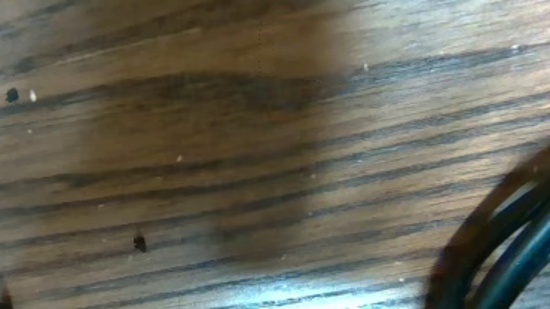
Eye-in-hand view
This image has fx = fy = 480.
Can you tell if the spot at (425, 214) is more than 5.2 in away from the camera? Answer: no
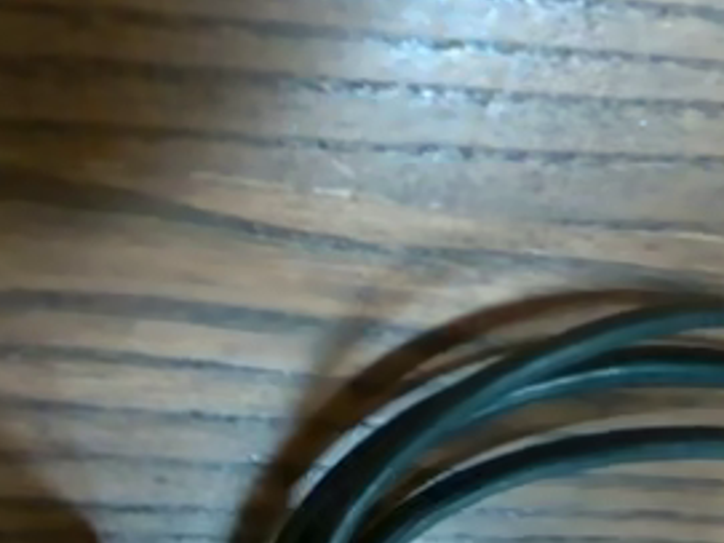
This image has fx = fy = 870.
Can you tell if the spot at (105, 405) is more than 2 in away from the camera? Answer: yes
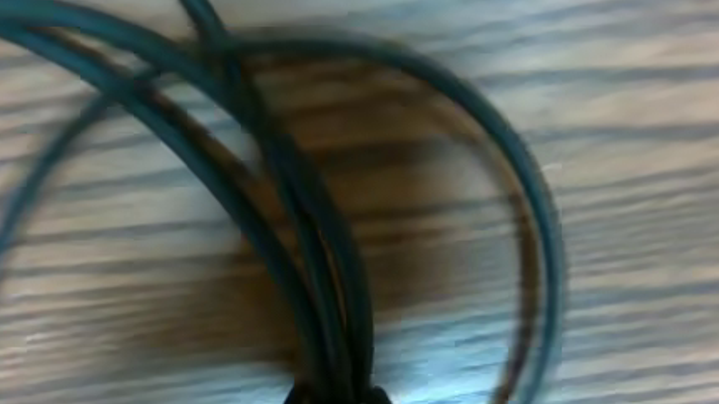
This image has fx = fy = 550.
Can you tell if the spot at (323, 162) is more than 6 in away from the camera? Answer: no
